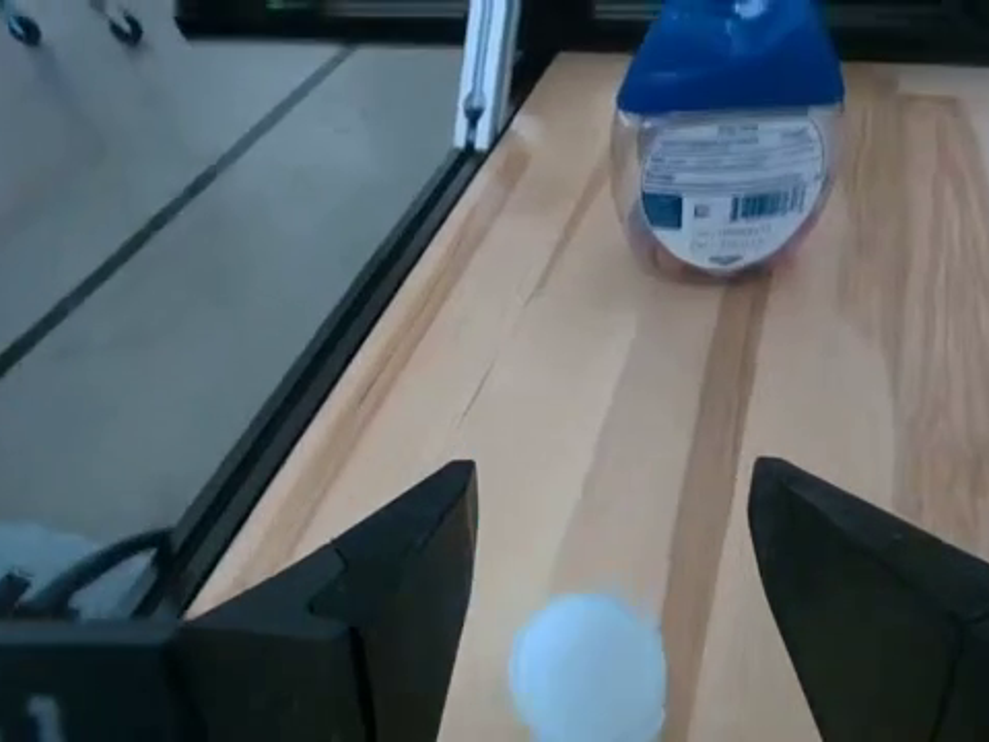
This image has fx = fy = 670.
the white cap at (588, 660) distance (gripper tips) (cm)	2.9
